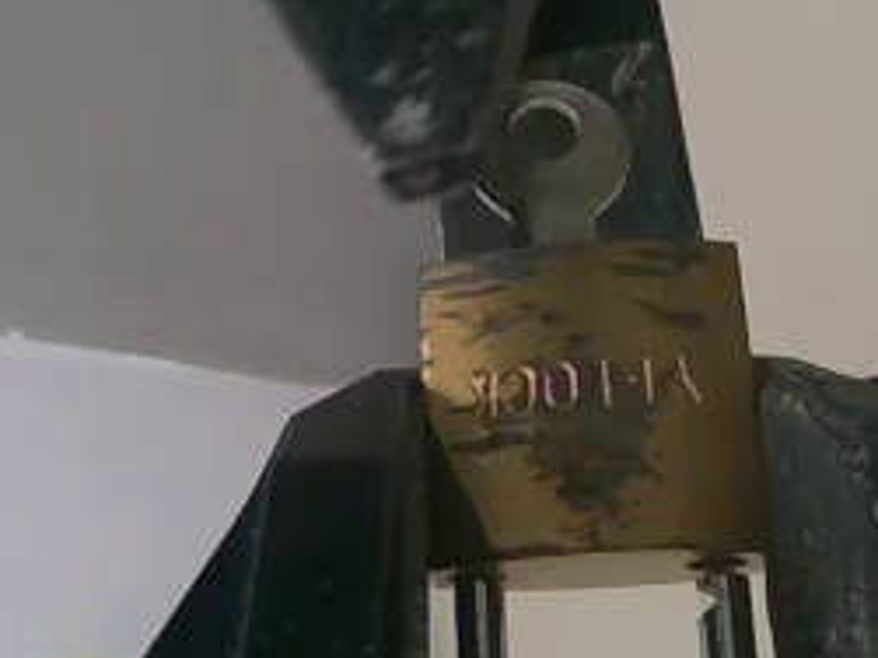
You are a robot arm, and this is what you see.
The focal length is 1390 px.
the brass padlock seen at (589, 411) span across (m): 0.022
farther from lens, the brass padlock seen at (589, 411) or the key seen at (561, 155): key
